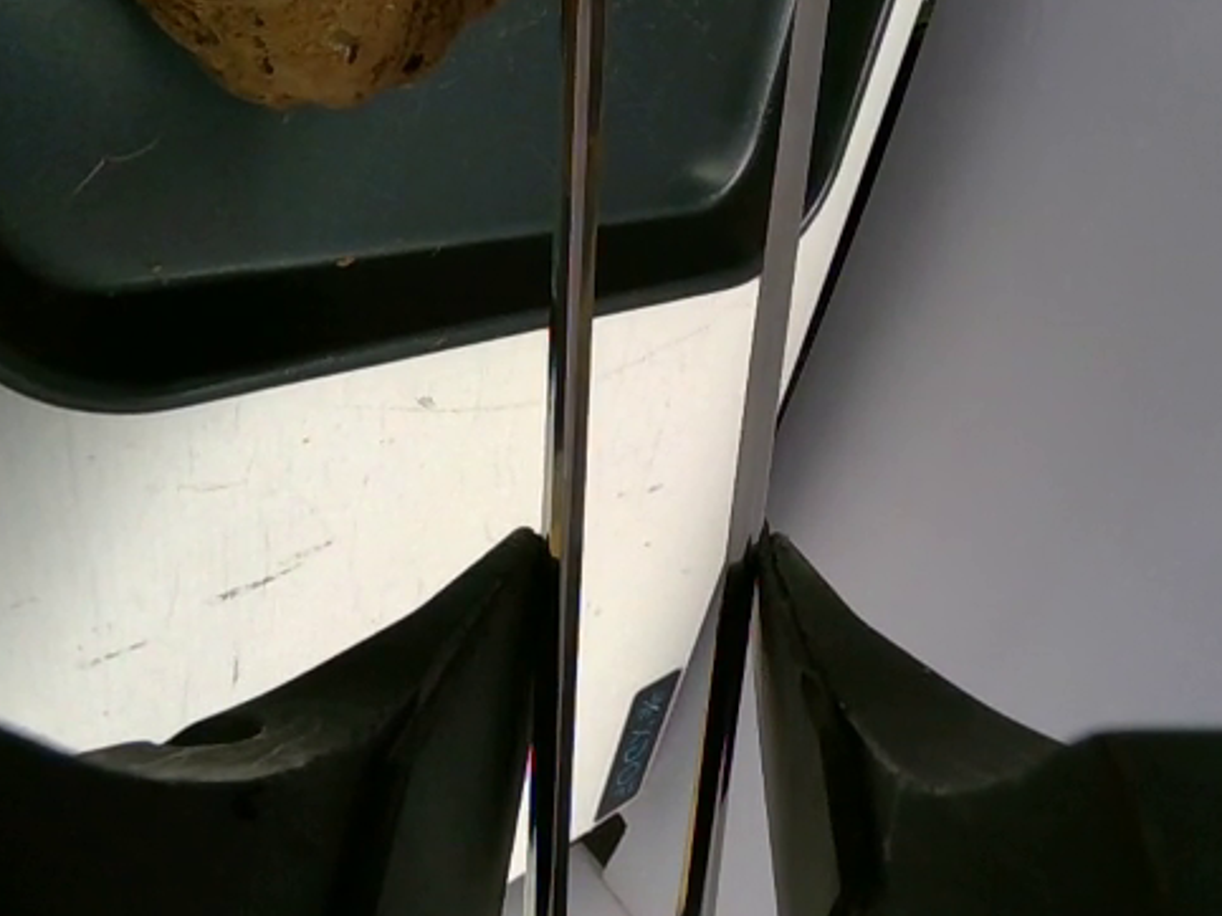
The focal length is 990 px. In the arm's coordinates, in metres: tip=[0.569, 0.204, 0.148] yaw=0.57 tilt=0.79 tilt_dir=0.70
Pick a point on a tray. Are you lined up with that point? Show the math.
Tray: at (127, 239)
Going straight down, the gripper lands at: (252, 215)
Offset right in the image ≈ -0.025 m
Offset up in the image ≈ 0.005 m, after correcting for the viewing angle (in raw pixels, the point is below the landing spot)
Image right, in the arm's axes = (cos(yaw), sin(yaw)) = (cos(0.57), sin(0.57)) = (0.842, 0.540)
Image up, in the arm's axes = (-sin(yaw), cos(yaw)) = (-0.540, 0.842)
Move = offset right × image right + offset up × image up = -0.025 × (0.842, 0.540) + 0.005 × (-0.540, 0.842) = (-0.024, -0.009) m
Target = tip + move = (0.569, 0.204) + (-0.024, -0.009) = (0.545, 0.195) m
Distance to move = √((-0.024)² + (-0.009)²) = 0.026 m
Lined up (within 0.02 m)? 0.026 ≥ 0.02, so no
